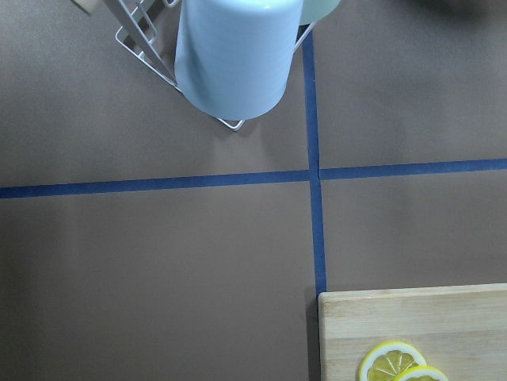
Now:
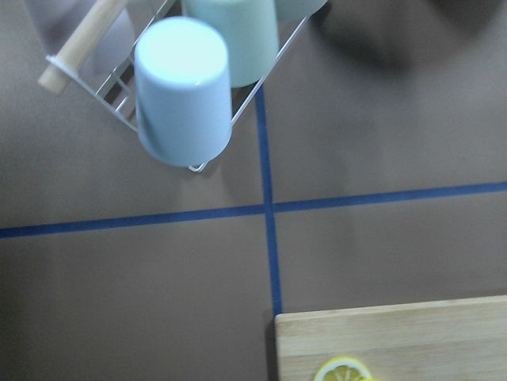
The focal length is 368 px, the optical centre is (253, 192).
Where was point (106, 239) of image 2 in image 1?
[128, 204]
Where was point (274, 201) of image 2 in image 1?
[321, 166]
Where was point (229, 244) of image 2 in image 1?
[268, 214]
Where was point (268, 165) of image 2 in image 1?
[316, 124]
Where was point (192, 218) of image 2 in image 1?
[227, 183]
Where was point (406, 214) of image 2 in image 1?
[471, 186]
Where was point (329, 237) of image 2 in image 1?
[383, 209]
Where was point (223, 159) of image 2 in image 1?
[264, 115]
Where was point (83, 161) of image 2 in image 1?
[101, 113]
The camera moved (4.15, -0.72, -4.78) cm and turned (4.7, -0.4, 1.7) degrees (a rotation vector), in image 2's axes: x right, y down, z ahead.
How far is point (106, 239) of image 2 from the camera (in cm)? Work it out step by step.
In image 1: (128, 204)
Lens distortion: small
Without the rotation = (128, 204) rotated by (-4.7, 0.4, -1.7) degrees = (131, 238)
Shift in x = 131 − 106 = 25 px
Pixels from centre = 131 − 253 = -122 px
Depth = (focal length × move right − pixels from centre × move ahead) / shift = (368 × 4.15 − (-122) × (-4.78)) / 25 = (1527.2 − 583.16) / 25 = 944.04 / 25 = 37.8 cm
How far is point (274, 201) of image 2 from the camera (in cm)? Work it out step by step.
In image 1: (321, 166)
Lens distortion: small
Without the rotation = (321, 166) rotated by (-4.7, 0.4, -1.7) degrees = (323, 194)
Shift in x = 323 − 274 = 49 px
Pixels from centre = 323 − 253 = 70 px
Depth = (focal length × move right − pixels from centre × move ahead) / shift = (368 × 4.15 − 70 × (-4.78)) / 49 = (1527.2 − (-334.6)) / 49 = 1861.8 / 49 = 38.0 cm
